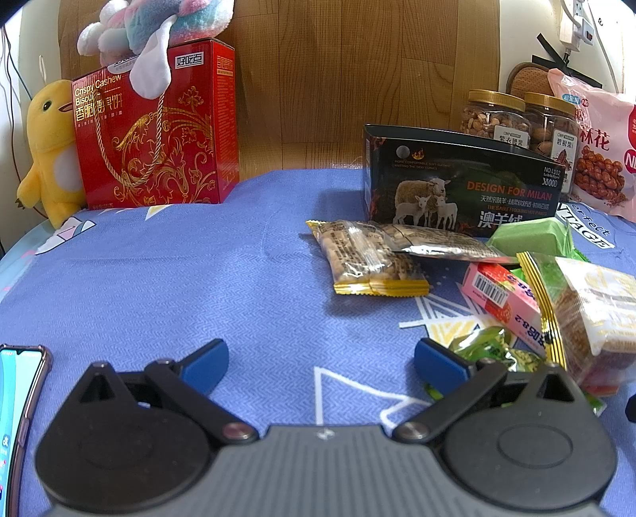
**How far away does the green cake pack seen at <528, 238> sit from the point where this was shot, in cm? Roughly is fine. Number only.**
18

**Less than 36 cm from the camera: is that where the spot seen at <461, 186> is? Reply YES or NO.**
YES.

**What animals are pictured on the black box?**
The black box shows sheep, including an adult and lambs.

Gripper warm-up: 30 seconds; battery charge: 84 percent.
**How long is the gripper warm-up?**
The gripper warm-up is 30 seconds.

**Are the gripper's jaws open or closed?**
The gripper's jaws are open.

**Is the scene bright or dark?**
Bright

